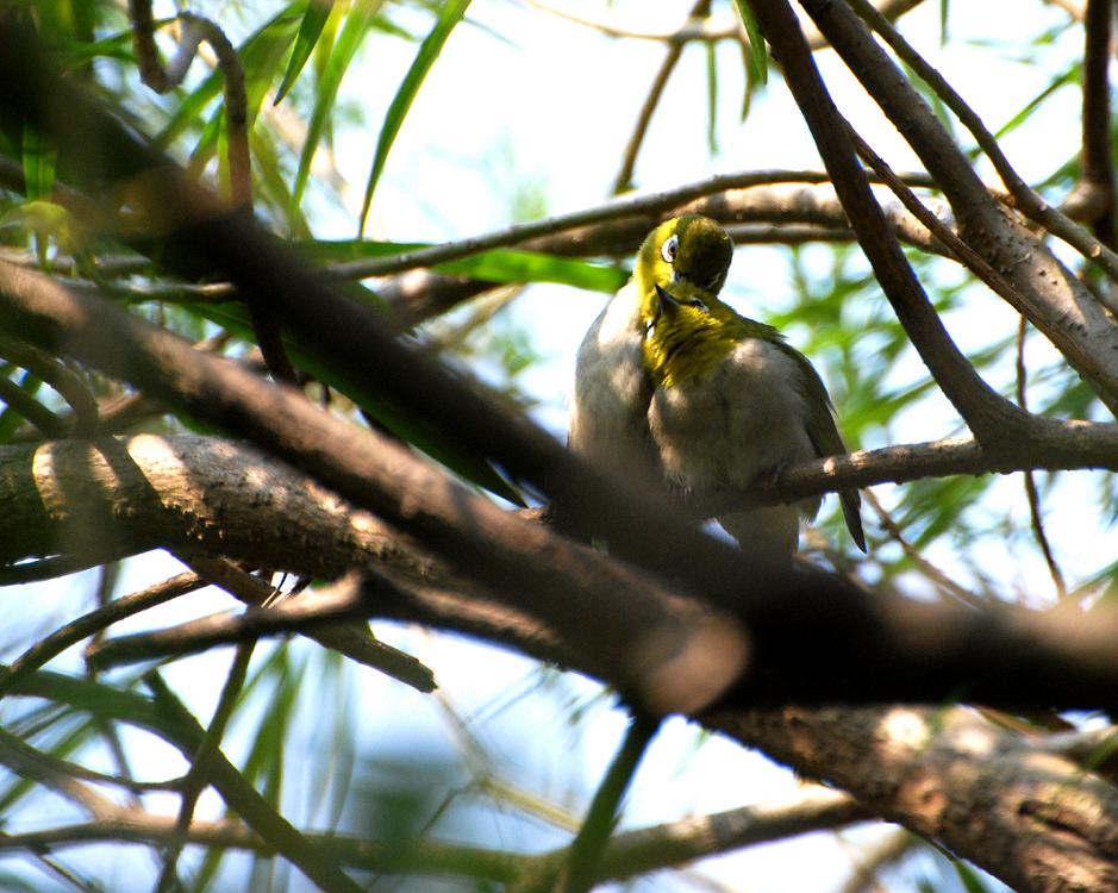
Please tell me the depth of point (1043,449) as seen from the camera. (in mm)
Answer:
About 414 mm
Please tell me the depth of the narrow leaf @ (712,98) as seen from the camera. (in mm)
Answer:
About 656 mm
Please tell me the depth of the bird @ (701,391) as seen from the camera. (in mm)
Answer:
About 597 mm
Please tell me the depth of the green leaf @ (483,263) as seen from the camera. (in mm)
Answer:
About 539 mm
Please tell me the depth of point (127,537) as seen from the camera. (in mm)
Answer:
About 435 mm
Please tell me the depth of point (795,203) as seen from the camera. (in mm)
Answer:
About 566 mm
